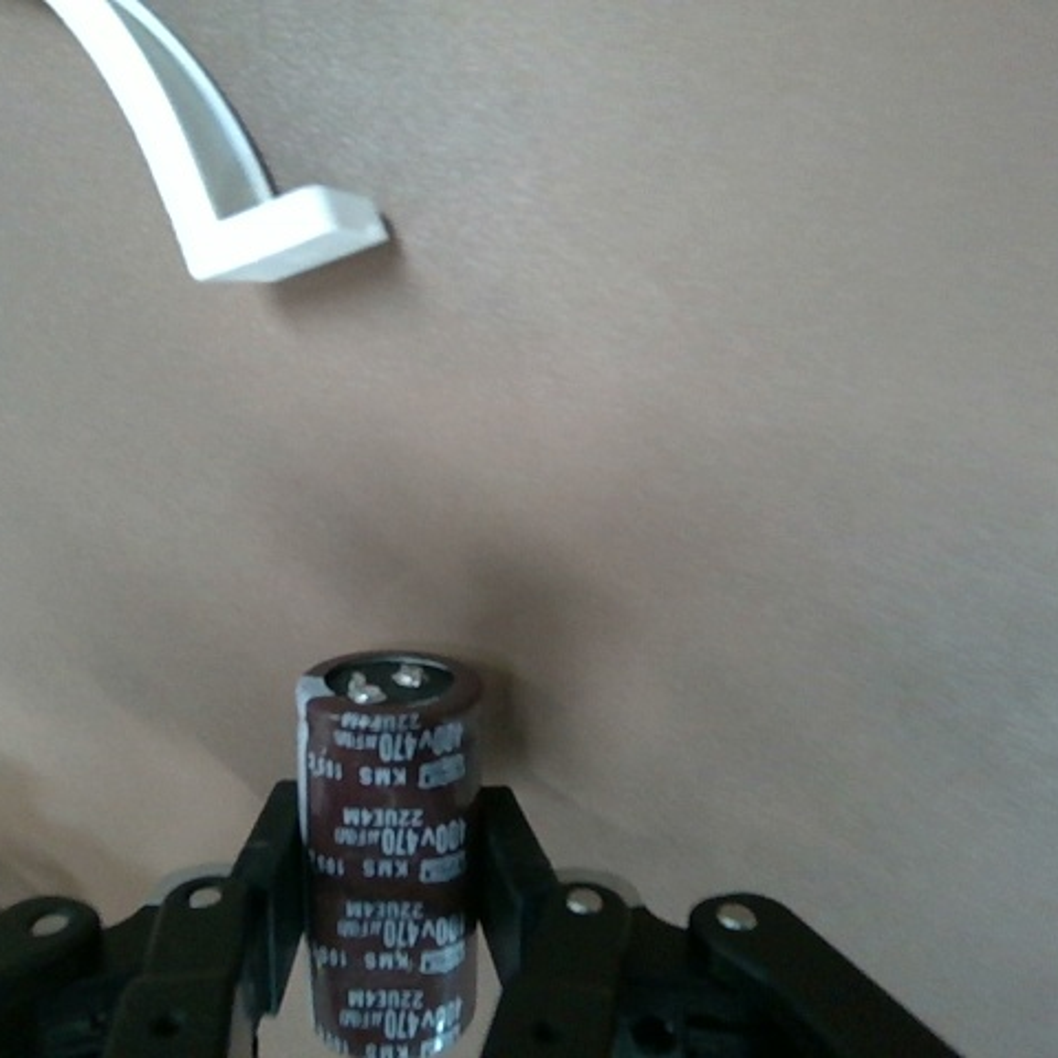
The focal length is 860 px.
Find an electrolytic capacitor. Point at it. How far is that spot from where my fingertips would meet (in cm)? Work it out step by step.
Where the fingertips would meet: at (396, 861), depth: about 16.4 cm
Electrolytic capacitor: at (384, 774), depth: about 12.4 cm
Forward = object depth - fingertip depth = 12.4 - 16.4 = -4.0 cm
Right of the fingertips: about 0.1 cm
Down from the fingertips: about -2.8 cm
Distance = sqrt(forward^2 + right^2 + down^2) = sqrt((-4.0)^2 + 0.1^2 + (-2.8)^2) = 4.9 cm
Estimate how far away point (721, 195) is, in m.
0.138
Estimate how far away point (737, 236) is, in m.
0.139
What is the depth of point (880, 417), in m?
0.140
